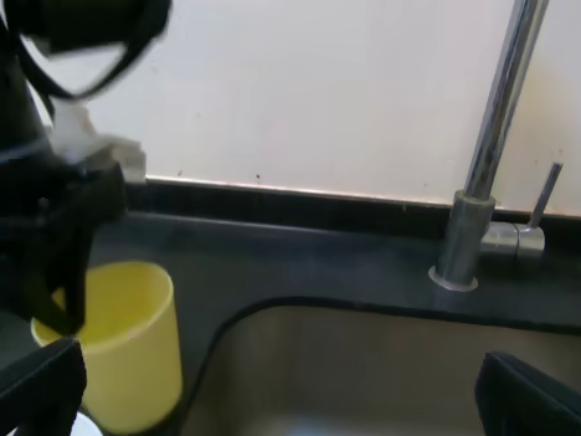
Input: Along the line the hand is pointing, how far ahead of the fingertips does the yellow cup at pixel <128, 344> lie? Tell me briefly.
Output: Close to 3.1 inches.
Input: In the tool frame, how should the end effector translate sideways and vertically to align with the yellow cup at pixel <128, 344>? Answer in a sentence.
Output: You'd move 3.2 inches to the left and 3.0 inches down.
